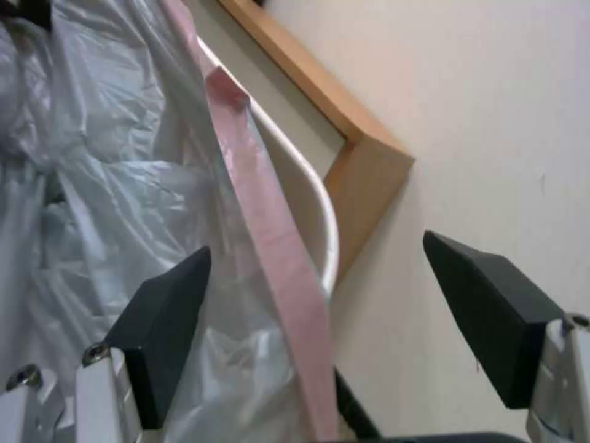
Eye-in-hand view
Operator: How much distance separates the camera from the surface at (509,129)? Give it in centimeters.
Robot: Looks like 49.4 centimeters.
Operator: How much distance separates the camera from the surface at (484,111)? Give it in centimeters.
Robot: Looks like 51.0 centimeters.
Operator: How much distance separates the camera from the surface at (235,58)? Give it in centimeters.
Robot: Looks like 38.3 centimeters.
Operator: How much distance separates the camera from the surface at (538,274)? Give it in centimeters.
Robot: Looks like 48.3 centimeters.
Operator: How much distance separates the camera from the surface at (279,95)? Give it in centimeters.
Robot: Looks like 35.1 centimeters.
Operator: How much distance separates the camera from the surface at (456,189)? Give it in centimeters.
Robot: Looks like 53.9 centimeters.
